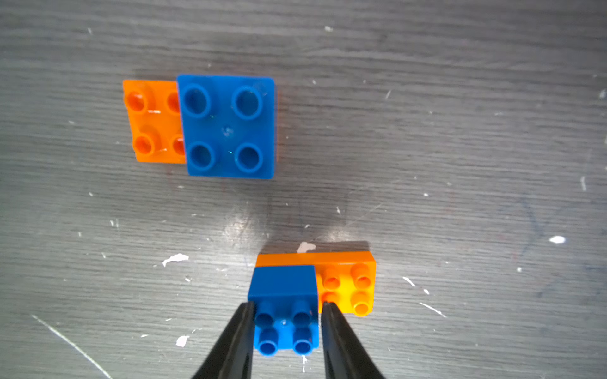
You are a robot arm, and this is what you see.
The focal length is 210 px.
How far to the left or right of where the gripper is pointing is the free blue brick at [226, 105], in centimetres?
2.4 to the left

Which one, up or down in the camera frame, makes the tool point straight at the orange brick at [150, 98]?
up

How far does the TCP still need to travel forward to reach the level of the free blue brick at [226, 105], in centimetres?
1.1

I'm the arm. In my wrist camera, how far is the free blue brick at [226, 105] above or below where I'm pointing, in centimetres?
8.0 up

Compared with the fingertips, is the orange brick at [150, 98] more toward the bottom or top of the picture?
top

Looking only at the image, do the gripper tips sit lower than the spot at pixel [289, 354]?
no

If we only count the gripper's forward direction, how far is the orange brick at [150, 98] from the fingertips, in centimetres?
2.8

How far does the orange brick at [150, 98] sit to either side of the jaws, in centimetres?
5.9 to the left

